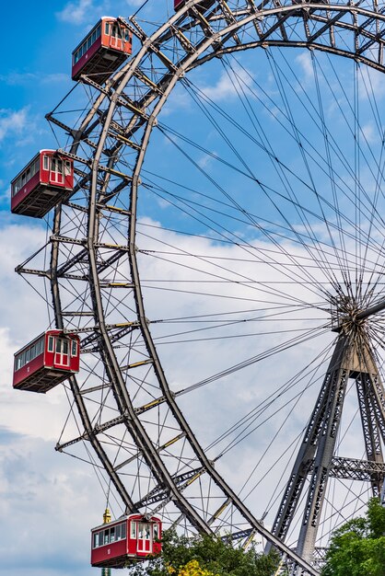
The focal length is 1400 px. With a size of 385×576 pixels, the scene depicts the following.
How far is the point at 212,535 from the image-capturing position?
55.0 metres

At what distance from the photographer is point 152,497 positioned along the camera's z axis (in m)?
55.4

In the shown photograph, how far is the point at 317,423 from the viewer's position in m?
60.0

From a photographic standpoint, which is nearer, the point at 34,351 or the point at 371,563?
the point at 371,563

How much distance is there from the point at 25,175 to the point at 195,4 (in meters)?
10.1

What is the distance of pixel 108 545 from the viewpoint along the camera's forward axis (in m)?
55.1

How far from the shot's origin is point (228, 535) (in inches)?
2208

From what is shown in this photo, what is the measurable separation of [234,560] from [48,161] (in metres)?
17.5

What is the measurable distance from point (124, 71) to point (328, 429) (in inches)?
679

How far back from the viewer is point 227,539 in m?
56.0

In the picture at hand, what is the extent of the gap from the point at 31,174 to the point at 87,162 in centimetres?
245

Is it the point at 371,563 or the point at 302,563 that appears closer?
the point at 371,563

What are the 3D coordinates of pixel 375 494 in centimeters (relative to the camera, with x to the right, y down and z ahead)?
(785, 887, 6016)

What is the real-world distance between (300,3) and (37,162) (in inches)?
554

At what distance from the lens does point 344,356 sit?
5997 centimetres

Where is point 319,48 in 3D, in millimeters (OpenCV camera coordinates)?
(5709, -10816, 63188)

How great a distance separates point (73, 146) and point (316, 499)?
58.8 feet

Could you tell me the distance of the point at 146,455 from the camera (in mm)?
54781

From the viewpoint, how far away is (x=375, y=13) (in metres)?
63.8

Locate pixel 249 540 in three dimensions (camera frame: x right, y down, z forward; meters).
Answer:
(2.26, 10.09, 55.94)
